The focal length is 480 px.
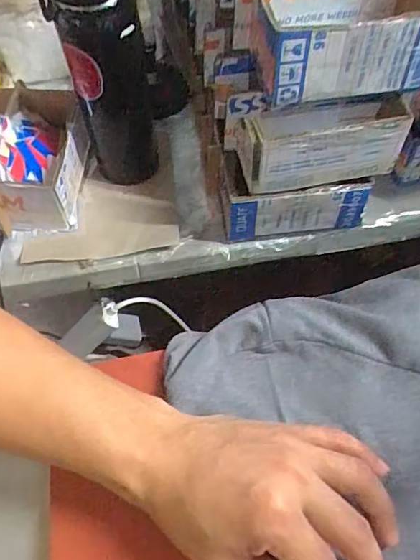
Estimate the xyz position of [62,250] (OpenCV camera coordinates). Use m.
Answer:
(-0.168, -0.034, 0.553)

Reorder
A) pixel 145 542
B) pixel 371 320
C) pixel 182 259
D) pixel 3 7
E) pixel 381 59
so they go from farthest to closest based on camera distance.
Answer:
pixel 3 7, pixel 182 259, pixel 381 59, pixel 371 320, pixel 145 542

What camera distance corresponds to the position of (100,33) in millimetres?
457

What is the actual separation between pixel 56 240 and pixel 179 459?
376 mm

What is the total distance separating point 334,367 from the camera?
1.096 feet

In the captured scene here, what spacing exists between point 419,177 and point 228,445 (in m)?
0.454

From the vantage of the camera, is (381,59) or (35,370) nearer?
(35,370)

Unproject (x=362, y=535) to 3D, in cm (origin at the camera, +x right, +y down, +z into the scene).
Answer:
(7.8, 13.1, 24.8)

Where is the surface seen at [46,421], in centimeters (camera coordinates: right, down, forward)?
(-8.7, 7.5, 25.9)

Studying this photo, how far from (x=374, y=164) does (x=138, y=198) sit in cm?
27.7

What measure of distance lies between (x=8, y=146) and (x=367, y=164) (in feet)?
1.279

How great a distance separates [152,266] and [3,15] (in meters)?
0.398

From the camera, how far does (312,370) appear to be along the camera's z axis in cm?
33.6

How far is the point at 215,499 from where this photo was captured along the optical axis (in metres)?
0.244

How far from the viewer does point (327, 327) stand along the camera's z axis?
1.120 feet

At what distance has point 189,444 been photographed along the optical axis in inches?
10.58

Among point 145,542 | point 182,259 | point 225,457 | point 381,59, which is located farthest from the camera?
point 182,259

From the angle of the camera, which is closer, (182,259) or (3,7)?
(182,259)

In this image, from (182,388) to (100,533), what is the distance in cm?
9.8

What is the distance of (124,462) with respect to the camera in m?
0.262

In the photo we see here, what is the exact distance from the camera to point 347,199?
511 millimetres

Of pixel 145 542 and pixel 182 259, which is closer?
pixel 145 542

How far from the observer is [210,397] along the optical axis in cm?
32.7
